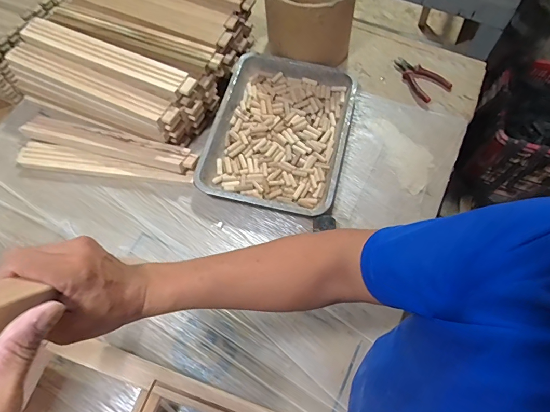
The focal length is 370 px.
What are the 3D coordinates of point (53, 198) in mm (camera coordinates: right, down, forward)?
(-475, -16, 828)

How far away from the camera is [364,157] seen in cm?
83.1

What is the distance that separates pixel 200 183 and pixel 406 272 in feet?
1.772

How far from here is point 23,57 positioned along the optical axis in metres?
0.825

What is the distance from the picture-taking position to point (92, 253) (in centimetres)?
35.1

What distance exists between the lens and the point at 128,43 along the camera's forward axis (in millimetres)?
807

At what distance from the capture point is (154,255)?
0.769 metres

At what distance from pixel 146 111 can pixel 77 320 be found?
1.695ft

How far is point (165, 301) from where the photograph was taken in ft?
1.259

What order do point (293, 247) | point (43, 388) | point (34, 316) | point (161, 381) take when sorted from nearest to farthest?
point (34, 316) < point (293, 247) < point (161, 381) < point (43, 388)

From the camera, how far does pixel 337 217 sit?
775 mm

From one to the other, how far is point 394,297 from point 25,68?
34.92 inches

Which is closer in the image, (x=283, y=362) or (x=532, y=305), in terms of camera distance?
(x=532, y=305)

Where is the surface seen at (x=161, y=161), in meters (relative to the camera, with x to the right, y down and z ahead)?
(-0.235, -0.094, 0.789)

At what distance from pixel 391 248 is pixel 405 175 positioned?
52.4cm

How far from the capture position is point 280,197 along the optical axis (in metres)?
0.789

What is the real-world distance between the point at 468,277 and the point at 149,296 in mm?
296

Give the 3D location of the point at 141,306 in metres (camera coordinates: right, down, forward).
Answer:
(-0.131, 0.100, 0.373)

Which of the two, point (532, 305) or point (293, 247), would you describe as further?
point (293, 247)

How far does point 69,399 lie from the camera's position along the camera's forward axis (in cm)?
67.3

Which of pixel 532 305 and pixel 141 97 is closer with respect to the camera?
pixel 532 305

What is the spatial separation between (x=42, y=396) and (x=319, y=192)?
62.5 cm

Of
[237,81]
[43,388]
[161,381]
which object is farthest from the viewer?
[237,81]
